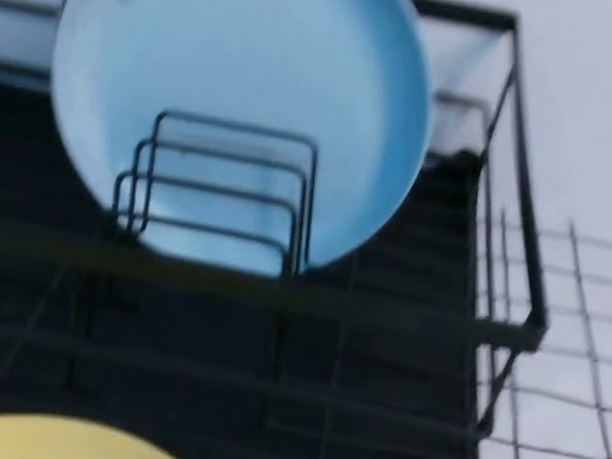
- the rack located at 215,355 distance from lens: 46 centimetres
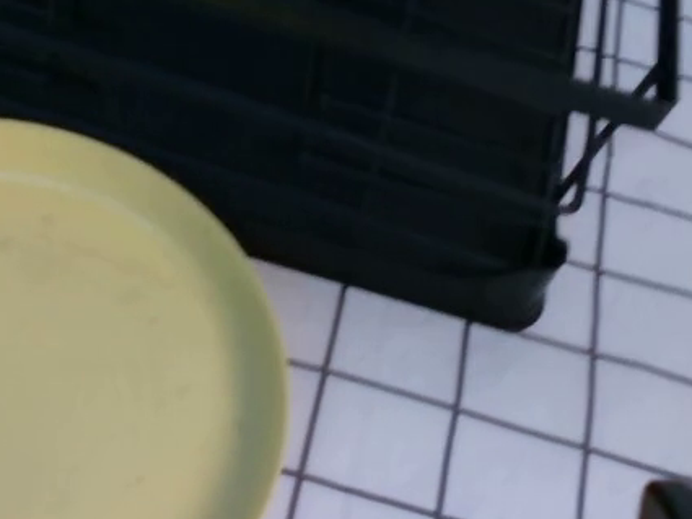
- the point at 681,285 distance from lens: 43 centimetres
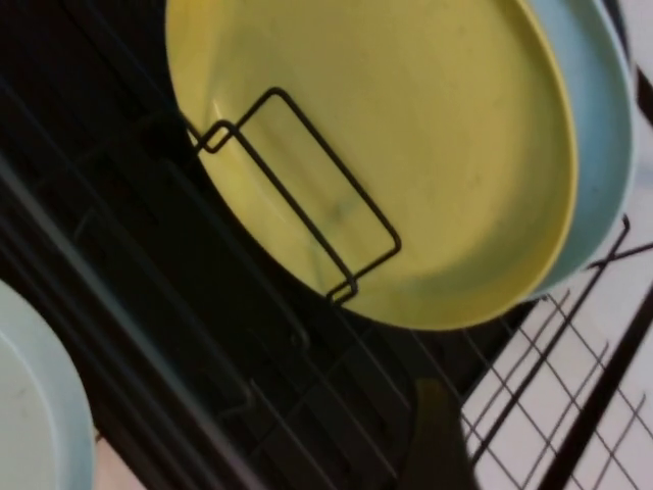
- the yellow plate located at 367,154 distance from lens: 28 centimetres
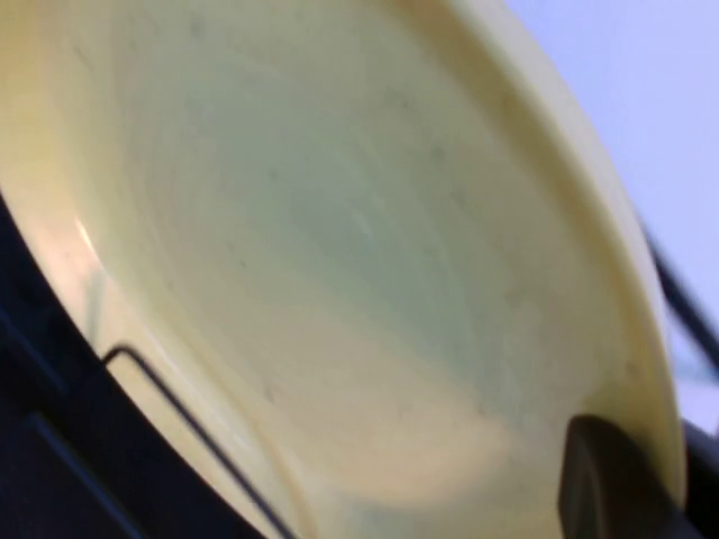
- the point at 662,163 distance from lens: 29 centimetres
